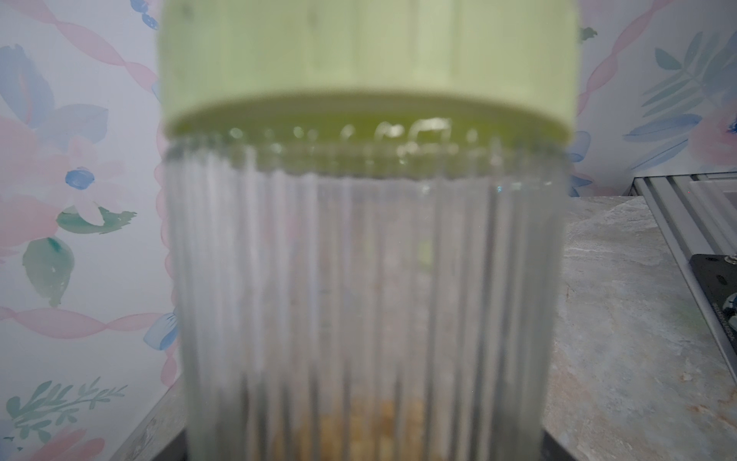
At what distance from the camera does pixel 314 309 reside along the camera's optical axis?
0.250 ft

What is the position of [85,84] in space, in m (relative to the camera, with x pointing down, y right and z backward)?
(-0.209, -0.412, -0.381)

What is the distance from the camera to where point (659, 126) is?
17.30 inches

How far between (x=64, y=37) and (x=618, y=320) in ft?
2.716

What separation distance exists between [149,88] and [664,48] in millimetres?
820

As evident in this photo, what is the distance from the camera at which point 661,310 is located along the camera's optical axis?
0.320 meters

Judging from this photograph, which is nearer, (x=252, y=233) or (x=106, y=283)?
(x=252, y=233)

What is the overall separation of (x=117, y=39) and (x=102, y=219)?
268 millimetres

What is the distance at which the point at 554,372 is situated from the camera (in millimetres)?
307

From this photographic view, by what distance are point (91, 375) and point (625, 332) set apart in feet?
2.462

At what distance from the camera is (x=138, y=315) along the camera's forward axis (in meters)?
0.443

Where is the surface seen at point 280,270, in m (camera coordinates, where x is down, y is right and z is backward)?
(0.010, -0.026, -0.080)

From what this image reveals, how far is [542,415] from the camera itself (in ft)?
0.928

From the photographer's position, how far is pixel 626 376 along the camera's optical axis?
11.15 inches

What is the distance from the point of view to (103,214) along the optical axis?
403 mm

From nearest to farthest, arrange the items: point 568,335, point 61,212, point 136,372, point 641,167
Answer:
point 568,335 < point 61,212 < point 136,372 < point 641,167

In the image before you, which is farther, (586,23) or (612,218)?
(612,218)

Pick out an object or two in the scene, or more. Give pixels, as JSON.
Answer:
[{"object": "ribbed clear glass jar", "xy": [366, 279]}, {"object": "moldy peanuts", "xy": [370, 422]}]
